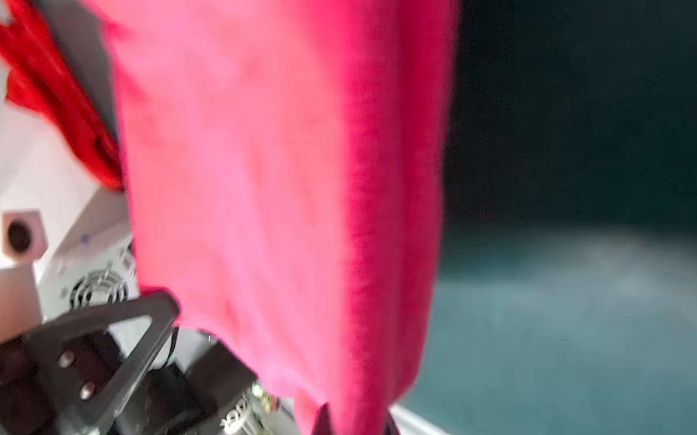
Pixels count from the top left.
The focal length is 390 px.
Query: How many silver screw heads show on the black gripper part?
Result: Two
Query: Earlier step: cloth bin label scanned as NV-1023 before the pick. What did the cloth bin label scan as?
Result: The cloth bin label scanned as NV-1023.
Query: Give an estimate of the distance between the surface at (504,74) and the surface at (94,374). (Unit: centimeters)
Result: 25.0 cm
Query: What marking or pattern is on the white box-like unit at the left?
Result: It has a round vent pattern made of concentric dark slots.
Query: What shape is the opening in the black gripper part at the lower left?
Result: It's roughly triangular, narrowing to a point at one end.
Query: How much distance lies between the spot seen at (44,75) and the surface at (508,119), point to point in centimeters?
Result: 50.9 cm
